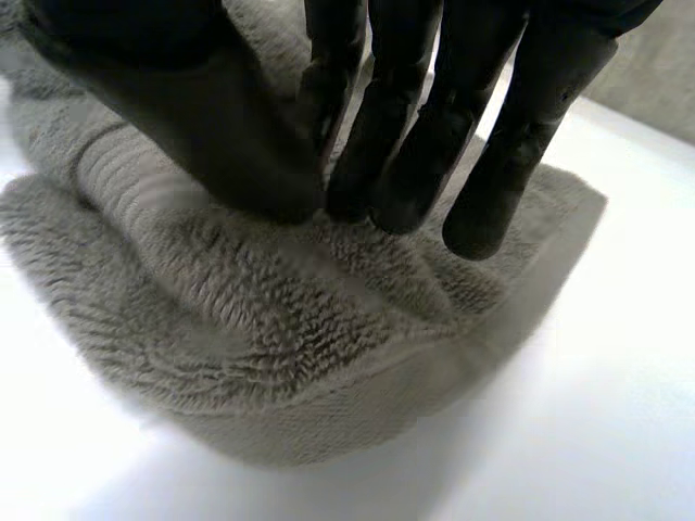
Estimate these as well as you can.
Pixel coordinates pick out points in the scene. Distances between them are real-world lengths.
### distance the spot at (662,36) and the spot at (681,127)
4.7 inches

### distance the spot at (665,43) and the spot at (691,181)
10.7 inches

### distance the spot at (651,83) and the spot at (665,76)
0.6 inches

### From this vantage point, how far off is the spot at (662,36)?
21.7 inches

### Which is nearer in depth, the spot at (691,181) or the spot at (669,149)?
The spot at (691,181)

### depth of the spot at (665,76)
22.1 inches

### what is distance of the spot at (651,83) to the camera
22.5 inches

